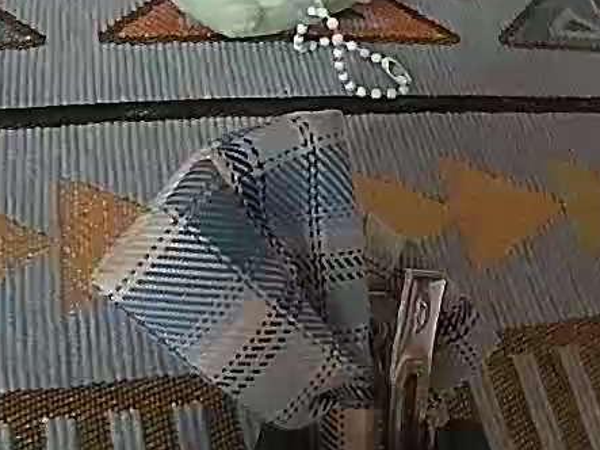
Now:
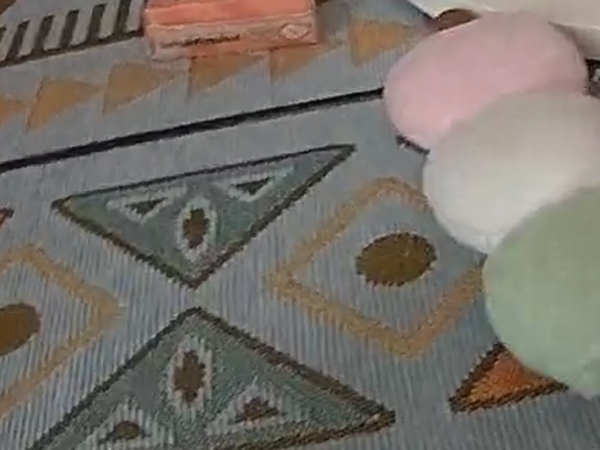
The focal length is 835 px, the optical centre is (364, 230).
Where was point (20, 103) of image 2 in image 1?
out of view
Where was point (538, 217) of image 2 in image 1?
out of view
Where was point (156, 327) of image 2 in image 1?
out of view
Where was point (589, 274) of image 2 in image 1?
out of view
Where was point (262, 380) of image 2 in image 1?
out of view
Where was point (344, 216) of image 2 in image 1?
out of view
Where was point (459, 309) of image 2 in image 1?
out of view
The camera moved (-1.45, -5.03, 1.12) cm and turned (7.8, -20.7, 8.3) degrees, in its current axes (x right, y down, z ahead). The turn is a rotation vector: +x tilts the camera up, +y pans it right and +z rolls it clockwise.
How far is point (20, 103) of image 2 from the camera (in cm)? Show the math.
Same point in image 1: out of view, so can't triangulate
Depth: about 26.3 cm
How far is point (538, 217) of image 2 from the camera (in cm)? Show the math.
Same point in image 1: out of view, so can't triangulate
Depth: about 17.2 cm
